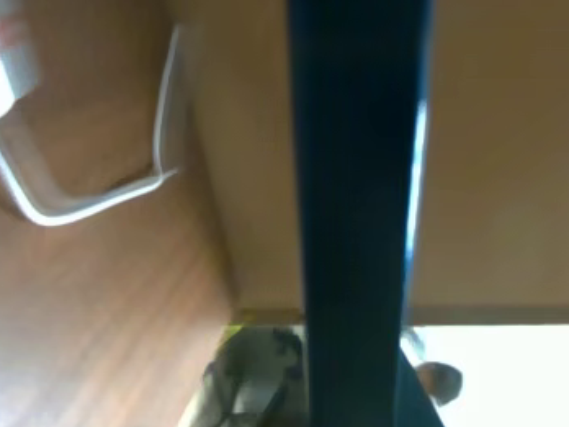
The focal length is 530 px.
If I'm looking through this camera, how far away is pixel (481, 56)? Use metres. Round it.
approx. 0.63 m
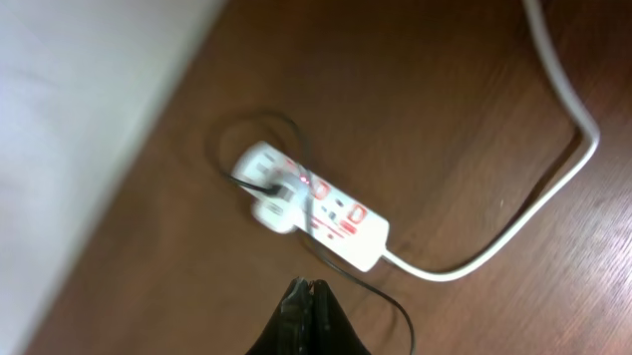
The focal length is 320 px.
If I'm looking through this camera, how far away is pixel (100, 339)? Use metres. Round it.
approx. 0.49 m
